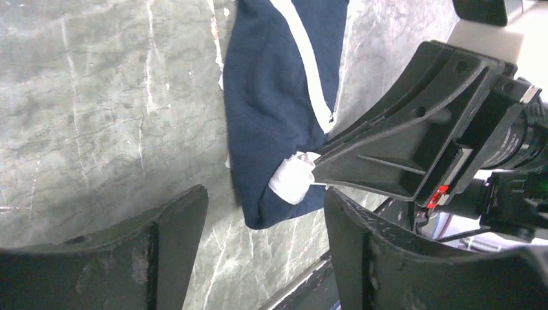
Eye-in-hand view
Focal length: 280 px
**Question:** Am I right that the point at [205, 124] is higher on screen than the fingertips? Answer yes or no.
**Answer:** yes

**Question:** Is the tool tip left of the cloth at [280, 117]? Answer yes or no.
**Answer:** yes

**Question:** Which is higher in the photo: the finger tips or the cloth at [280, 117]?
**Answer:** the cloth at [280, 117]

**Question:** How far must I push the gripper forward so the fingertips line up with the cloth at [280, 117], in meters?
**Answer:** 0.041 m

